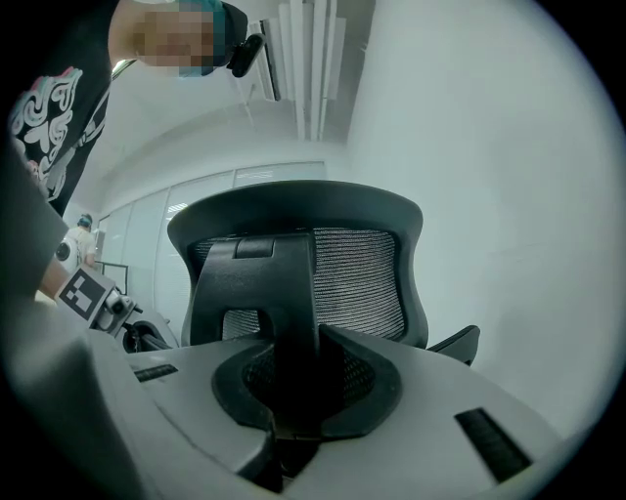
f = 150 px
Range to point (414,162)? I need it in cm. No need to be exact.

About 55 centimetres

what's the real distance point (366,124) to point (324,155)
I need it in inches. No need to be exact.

About 27 inches

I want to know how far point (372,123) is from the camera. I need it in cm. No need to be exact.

About 87 centimetres

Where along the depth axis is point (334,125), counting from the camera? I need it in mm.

About 1645 millimetres

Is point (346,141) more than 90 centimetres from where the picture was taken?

Yes

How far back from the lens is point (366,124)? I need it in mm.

About 966 millimetres

